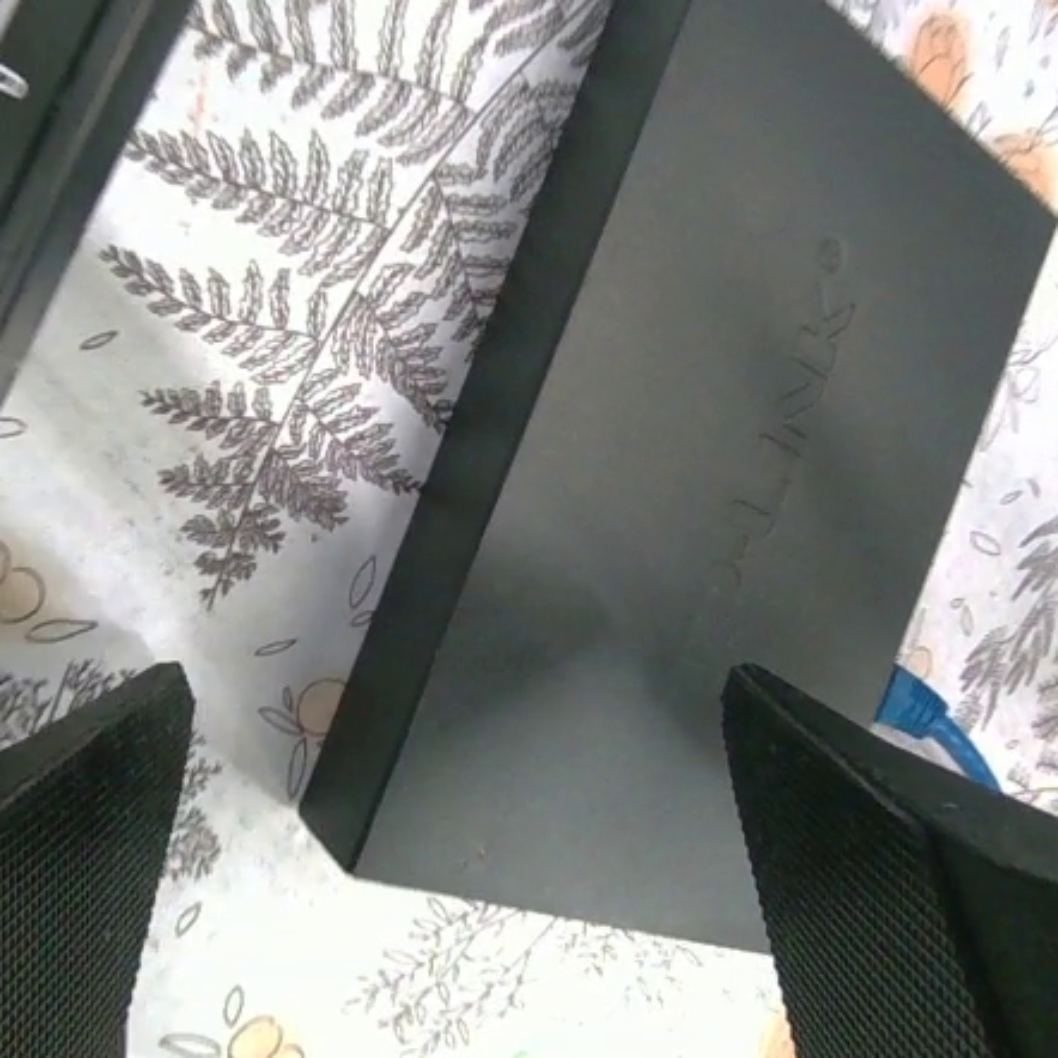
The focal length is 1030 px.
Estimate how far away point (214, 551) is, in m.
0.16
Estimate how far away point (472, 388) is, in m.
0.17
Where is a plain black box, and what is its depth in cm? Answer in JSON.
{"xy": [692, 487], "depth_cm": 17.0}
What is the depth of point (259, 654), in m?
0.17
